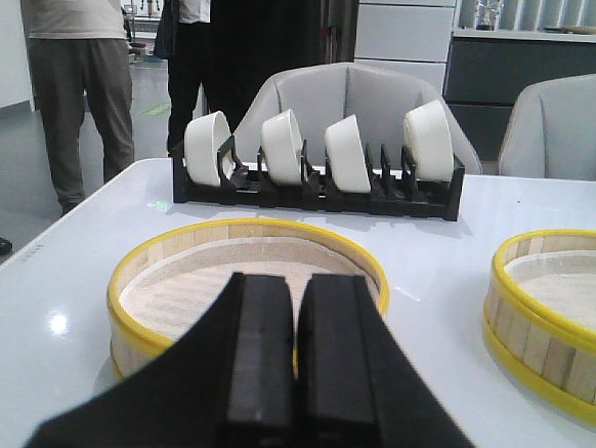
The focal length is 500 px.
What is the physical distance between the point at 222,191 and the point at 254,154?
0.26 m

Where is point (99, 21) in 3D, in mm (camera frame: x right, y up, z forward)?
(-853, 873, 2131)

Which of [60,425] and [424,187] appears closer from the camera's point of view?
[60,425]

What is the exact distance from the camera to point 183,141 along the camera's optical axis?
28.28 inches

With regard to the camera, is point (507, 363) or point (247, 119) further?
point (247, 119)

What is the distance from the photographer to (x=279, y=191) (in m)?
0.72

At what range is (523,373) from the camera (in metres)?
0.40

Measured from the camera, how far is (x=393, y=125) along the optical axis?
1.02 meters

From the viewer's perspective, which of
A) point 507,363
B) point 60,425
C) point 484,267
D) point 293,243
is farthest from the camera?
point 484,267

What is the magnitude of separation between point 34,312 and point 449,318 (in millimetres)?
383

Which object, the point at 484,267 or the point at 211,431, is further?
the point at 484,267

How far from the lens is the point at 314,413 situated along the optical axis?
0.07 m

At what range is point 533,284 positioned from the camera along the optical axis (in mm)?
484

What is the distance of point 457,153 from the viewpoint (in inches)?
37.27

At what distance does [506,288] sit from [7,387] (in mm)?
387

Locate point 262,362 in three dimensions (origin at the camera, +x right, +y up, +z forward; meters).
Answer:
(-0.006, -0.023, 0.085)

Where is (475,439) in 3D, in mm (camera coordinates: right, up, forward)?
(120, -145, 352)

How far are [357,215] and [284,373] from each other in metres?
0.63

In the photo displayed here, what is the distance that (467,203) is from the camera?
0.77 metres

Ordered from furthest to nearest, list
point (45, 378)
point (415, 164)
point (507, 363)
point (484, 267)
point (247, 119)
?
point (247, 119) → point (415, 164) → point (484, 267) → point (507, 363) → point (45, 378)

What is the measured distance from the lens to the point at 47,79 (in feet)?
7.36

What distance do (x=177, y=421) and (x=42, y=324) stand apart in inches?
17.27
